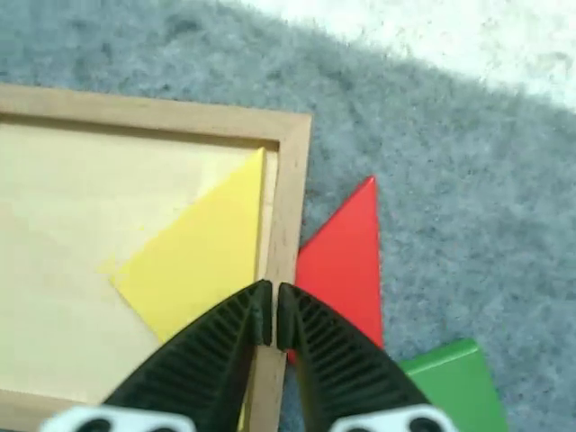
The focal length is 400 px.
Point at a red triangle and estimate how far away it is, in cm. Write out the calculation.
Position in the image: (346, 262)
Endpoints: (296, 265), (380, 262)
Size in the image = √((380 − 296)² + (265 − 262)²) = 84 px
Real size ≈ 2.9 cm
Depth = focal length × real size / size in the image = 400 × 2.9 / 84 = 13.8 cm
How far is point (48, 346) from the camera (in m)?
0.144
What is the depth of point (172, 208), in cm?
14.2
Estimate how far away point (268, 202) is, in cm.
14.1
